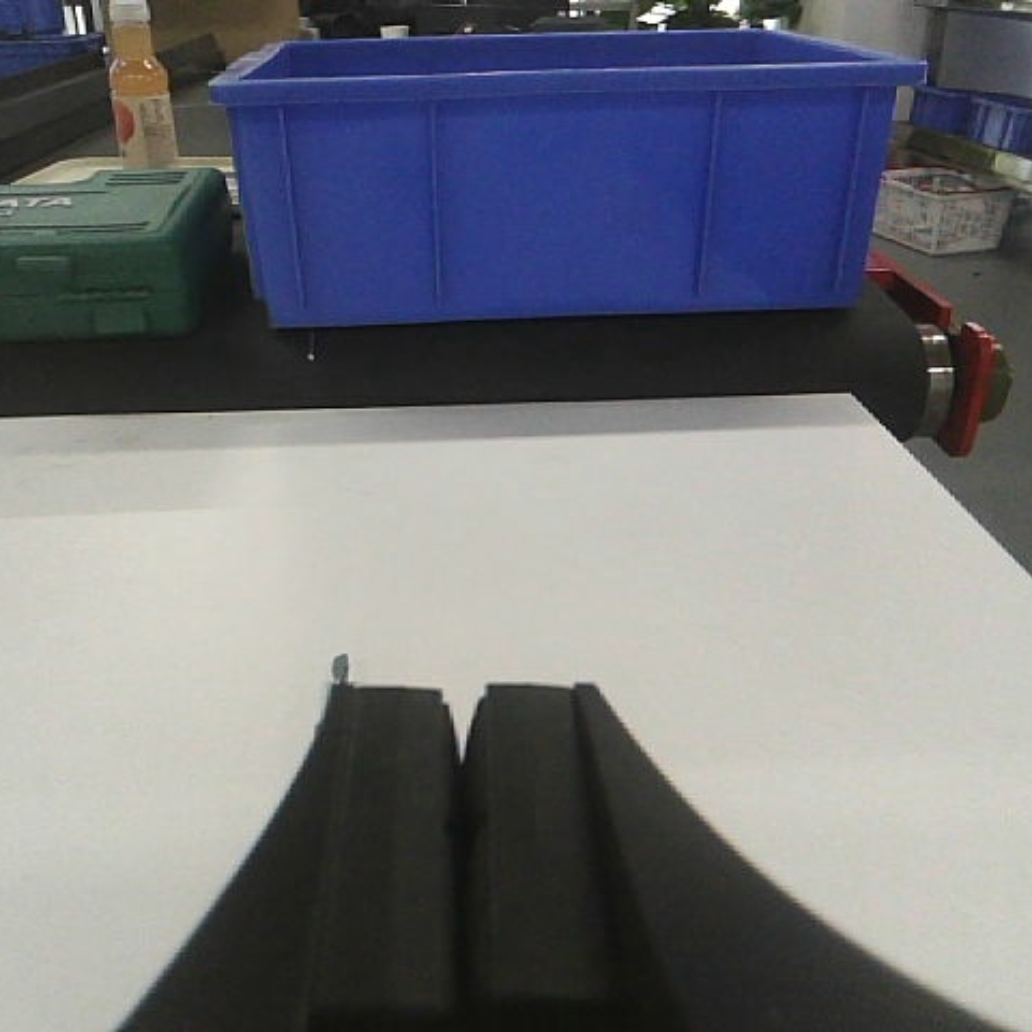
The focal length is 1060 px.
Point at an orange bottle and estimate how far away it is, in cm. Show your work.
Position in the image: (138, 84)
Edge pixels: (110, 87), (167, 79)
Span in the image = sqrt((167 - 110)^2 + (87 - 79)^2) = 58 px
Real span: about 6.1 cm
Depth = focal length * real span / span in the image = 1060 * 6.1 / 58 = 111.5 cm
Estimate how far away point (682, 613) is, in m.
0.51
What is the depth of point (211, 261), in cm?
84.2
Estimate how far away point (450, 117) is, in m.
0.71
